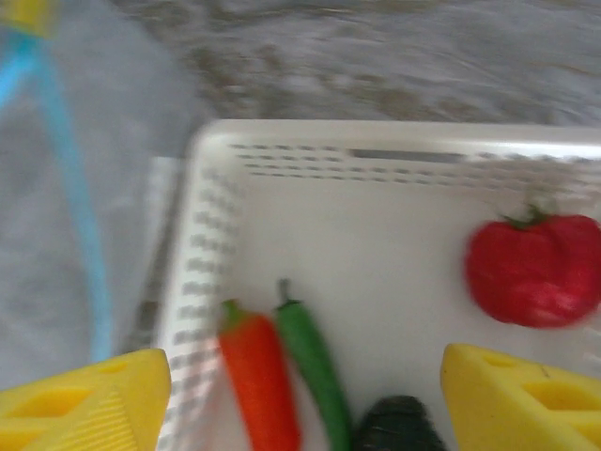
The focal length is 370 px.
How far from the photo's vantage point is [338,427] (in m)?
0.230

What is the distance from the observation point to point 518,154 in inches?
7.84

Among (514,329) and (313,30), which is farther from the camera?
(313,30)

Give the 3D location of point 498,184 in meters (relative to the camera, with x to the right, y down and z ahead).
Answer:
(0.130, -0.027, 0.241)

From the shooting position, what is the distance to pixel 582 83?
10.56 inches

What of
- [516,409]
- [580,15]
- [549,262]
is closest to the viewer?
[516,409]

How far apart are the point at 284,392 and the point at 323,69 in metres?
0.256

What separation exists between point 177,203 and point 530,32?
315mm

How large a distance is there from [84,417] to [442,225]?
0.249 metres

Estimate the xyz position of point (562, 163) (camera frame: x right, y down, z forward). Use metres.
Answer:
(0.144, -0.035, 0.200)

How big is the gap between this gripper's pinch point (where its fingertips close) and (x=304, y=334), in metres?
0.155

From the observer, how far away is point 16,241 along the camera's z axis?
34.0cm

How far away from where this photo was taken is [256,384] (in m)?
0.237

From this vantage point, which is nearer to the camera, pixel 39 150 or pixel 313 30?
pixel 313 30

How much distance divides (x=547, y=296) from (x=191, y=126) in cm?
29.4

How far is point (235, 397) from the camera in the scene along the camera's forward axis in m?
0.270

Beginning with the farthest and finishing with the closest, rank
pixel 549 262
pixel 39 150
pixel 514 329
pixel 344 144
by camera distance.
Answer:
pixel 39 150, pixel 514 329, pixel 344 144, pixel 549 262

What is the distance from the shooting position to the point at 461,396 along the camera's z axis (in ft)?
0.276

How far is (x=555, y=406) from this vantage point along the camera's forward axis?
71mm

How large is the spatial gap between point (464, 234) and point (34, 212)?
0.378 metres

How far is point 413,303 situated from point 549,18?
0.806 feet

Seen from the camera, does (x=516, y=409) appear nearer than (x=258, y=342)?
Yes

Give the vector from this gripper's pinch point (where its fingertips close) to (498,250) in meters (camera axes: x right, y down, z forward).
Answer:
(0.108, -0.022, 0.109)

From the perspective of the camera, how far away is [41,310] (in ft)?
1.047

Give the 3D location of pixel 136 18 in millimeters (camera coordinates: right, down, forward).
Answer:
(-167, -210, 367)

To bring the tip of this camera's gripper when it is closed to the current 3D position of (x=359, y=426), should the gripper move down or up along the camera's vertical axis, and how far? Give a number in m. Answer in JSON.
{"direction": "down", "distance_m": 0.090}

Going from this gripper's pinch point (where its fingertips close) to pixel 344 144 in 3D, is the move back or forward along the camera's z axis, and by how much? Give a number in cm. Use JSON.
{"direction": "forward", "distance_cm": 12.6}
